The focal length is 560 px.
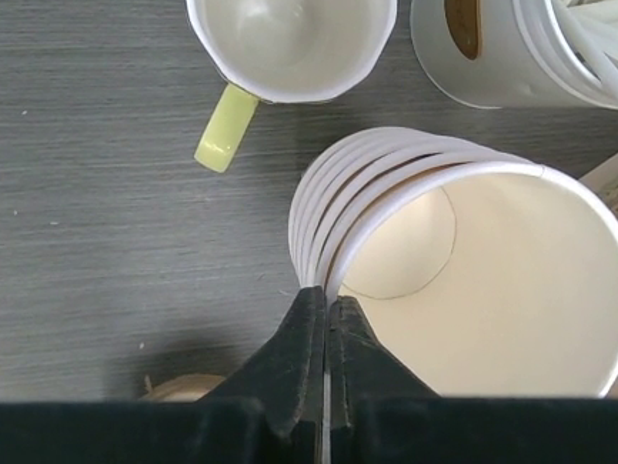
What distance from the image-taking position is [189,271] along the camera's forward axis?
35.0cm

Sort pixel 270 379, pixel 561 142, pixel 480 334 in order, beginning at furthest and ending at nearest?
pixel 561 142, pixel 480 334, pixel 270 379

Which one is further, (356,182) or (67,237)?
(67,237)

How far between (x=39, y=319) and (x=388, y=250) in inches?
9.11

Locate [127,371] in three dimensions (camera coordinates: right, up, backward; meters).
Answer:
(-0.115, -0.089, -0.359)

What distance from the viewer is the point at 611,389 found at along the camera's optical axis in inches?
8.02

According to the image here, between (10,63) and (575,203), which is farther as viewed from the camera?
(10,63)

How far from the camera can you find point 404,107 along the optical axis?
13.60 inches

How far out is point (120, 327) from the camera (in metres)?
0.353

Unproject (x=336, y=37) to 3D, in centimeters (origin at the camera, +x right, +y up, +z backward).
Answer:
(1.5, 10.2, -29.5)

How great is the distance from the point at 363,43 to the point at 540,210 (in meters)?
0.118

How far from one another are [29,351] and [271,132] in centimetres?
20.1

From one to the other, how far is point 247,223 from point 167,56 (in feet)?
0.351

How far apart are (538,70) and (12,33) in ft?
0.897

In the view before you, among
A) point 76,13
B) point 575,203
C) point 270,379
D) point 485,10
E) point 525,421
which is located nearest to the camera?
point 525,421

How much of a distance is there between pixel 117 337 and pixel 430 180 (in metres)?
0.276

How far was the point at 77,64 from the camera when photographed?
0.319 meters

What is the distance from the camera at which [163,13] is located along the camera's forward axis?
0.318 m

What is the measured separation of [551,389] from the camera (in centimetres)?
16.5

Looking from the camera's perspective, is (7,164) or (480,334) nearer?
(480,334)

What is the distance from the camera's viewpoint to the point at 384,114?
1.131 feet

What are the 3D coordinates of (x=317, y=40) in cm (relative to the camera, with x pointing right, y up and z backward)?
(0.5, 10.9, -32.1)

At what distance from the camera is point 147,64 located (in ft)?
1.059
